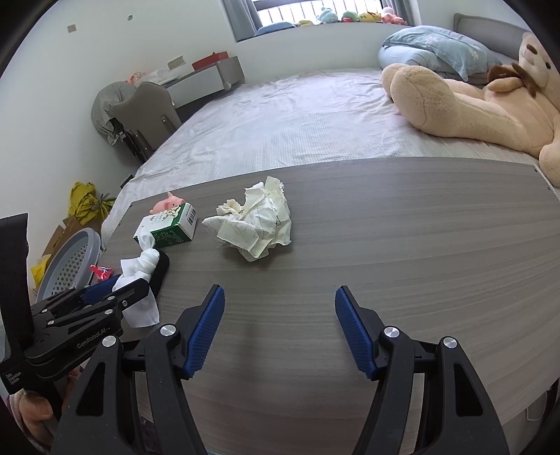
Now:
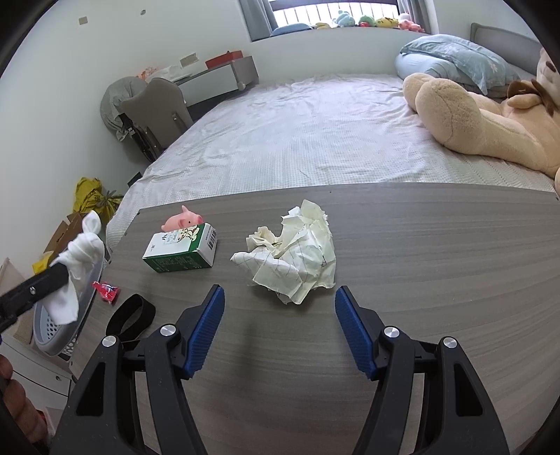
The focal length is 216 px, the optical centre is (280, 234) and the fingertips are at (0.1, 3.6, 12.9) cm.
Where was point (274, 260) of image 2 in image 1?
[235, 220]
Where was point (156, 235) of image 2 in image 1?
[145, 218]
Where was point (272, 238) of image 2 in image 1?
[238, 207]
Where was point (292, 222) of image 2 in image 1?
[254, 193]
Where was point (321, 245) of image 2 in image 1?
[276, 208]
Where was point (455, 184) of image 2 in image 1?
[418, 158]
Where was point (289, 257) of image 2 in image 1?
[248, 218]
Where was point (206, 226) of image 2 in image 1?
[187, 205]
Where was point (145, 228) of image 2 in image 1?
[136, 218]
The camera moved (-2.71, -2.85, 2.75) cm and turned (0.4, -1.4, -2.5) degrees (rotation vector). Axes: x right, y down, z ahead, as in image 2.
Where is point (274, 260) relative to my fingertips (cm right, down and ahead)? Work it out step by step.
Match in image 1: (235, 220)
Lens distortion: small
Without the rotation = (235, 220) rotated by (-0.4, 1.4, 2.5) degrees = (241, 220)
Parallax in y = 220 - 260 = -40 px
Pixels from centre = 220 - 234 = -14 px
Depth = (focal length * move down - pixels from centre * move ahead) / parallax = (216 * (-2.85) - (-14) * 2.75) / (-40) = (-615.6 - (-38.5)) / (-40) = -577.1 / (-40) = 14.4 cm
Right of the camera = (x - centre x) * depth / focal length = (274 - 280) * 14.4 / 216 = -0.4 cm
Down from the camera = (y - centre y) * depth / focal length = (260 - 234) * 14.4 / 216 = 1.7 cm
Offset = (right, down, depth) - fingertips = (-0.4, 1.7, 14.4) - (0.1, 3.6, 12.9) = (-0.5, -1.9, 1.5) cm
Would closing now pinch that exact spot? no
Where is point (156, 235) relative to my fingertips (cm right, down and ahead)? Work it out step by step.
Match in image 1: (145, 218)
Lens distortion: too large to triangulate
Estimated depth ~ 21.8 cm
Right of the camera ~ -14.2 cm
Down from the camera ~ 0.1 cm
Offset = (right, down, depth) - fingertips = (-14.2, 0.1, 21.8) - (0.1, 3.6, 12.9) = (-14.3, -3.5, 8.9) cm
Would closing now pinch that exact spot? no
